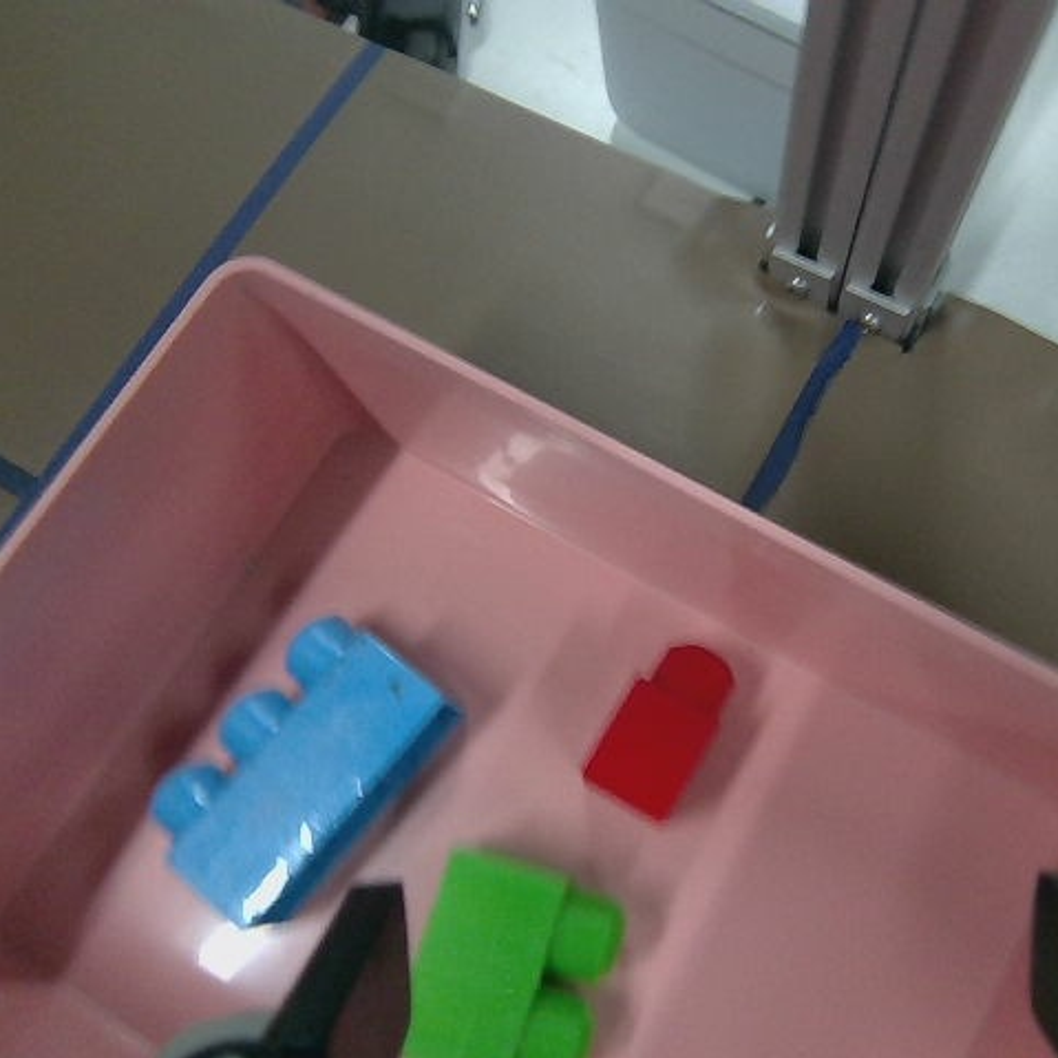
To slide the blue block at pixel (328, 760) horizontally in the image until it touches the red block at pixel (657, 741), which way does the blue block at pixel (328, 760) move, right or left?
Right.
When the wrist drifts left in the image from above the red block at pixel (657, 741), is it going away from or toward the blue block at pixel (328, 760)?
Toward.
